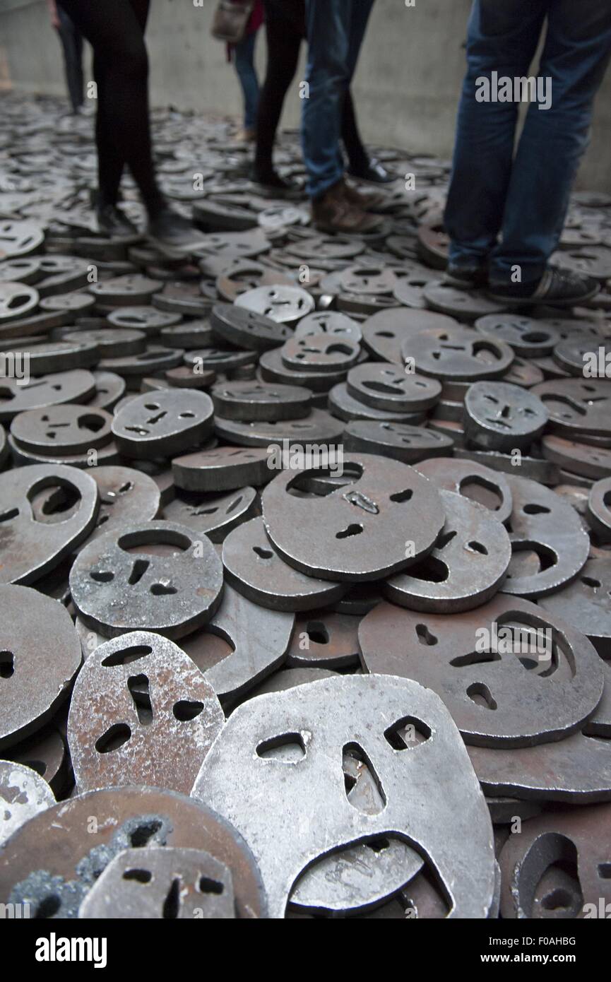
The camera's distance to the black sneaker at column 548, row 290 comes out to one hundred eighty-two centimetres.
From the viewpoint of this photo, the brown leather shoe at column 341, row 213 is two hundred twenty-nine centimetres away.
